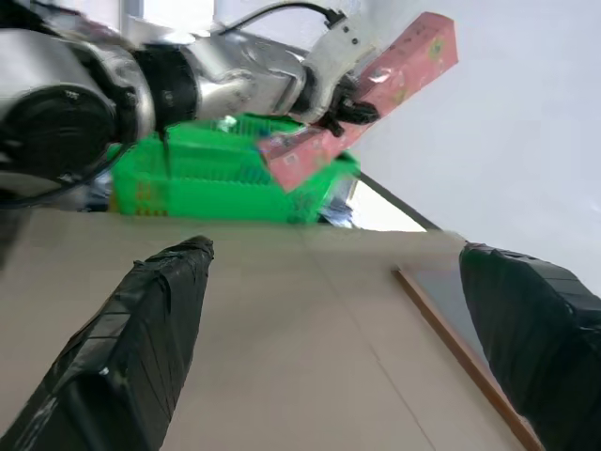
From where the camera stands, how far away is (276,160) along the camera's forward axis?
395mm

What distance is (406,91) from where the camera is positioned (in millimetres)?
390

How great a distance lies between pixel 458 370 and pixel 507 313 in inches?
13.97

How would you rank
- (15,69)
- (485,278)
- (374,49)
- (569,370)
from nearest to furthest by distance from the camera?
(569,370) → (485,278) → (15,69) → (374,49)

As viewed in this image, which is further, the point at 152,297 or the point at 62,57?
the point at 62,57

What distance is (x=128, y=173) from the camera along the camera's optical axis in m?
0.472

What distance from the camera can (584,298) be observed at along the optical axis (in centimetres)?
6.5

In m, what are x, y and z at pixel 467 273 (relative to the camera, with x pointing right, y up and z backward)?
(0.046, -0.013, -0.097)

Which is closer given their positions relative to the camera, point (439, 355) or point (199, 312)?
point (199, 312)

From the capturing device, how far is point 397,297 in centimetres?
48.1

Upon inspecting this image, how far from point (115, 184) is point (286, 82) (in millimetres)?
286

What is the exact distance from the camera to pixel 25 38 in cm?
20.2

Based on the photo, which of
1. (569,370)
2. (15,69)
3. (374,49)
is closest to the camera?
(569,370)

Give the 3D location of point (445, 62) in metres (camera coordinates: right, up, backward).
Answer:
(0.160, 0.174, -0.390)

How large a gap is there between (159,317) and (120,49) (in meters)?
0.239

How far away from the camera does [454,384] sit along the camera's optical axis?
0.363 metres

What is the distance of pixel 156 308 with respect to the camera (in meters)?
0.067

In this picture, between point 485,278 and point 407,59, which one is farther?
point 407,59

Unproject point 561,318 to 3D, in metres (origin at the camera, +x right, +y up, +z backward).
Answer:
(0.047, -0.016, -0.064)

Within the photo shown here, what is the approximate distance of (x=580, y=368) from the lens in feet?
0.198

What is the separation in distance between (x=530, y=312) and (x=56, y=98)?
0.233 metres

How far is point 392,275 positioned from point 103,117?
1.387ft
